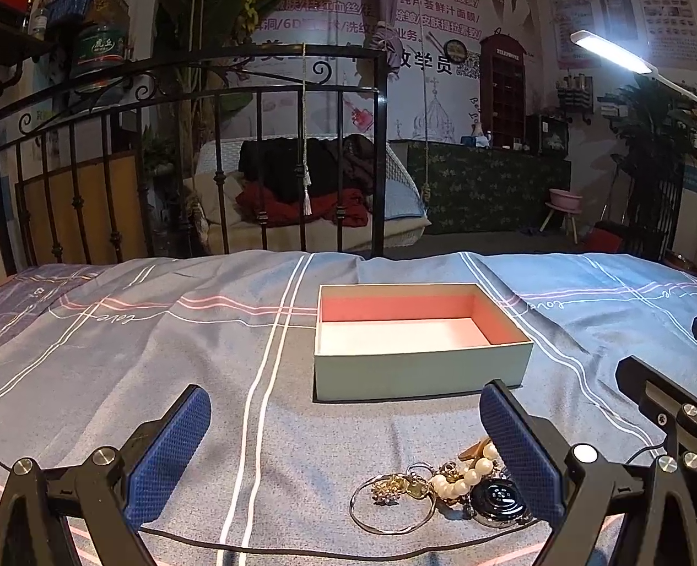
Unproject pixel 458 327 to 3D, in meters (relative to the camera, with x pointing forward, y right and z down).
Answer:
(0.400, 0.136, 0.054)

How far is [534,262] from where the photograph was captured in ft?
1.970

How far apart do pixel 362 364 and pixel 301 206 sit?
726 millimetres

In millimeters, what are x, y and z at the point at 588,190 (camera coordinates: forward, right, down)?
(2597, 2333, -911)

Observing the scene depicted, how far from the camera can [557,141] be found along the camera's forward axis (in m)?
2.729

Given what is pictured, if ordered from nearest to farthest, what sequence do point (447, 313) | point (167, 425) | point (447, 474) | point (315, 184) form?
point (167, 425) < point (447, 474) < point (447, 313) < point (315, 184)

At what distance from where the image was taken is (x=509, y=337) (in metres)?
0.317

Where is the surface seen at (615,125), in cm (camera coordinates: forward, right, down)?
(206.4, 237.6, -141.7)

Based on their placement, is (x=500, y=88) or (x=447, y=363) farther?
(x=500, y=88)

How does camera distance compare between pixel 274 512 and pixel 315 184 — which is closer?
pixel 274 512

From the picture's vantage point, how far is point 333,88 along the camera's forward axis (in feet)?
2.710

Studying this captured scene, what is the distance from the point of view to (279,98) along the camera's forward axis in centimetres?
226.7

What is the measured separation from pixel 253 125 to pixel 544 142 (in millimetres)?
2665

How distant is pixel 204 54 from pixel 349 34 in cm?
214.6

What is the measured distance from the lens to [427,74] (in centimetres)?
250.0

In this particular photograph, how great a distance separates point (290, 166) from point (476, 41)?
250.2 cm

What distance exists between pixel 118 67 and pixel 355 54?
2.178 ft

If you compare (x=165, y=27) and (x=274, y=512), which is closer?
(x=274, y=512)

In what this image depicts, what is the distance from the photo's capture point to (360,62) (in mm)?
2334

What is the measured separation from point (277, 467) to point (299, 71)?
2.711 m

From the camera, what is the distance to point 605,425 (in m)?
0.208

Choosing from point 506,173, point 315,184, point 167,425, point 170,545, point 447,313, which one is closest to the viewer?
point 167,425

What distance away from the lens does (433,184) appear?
2.443 m
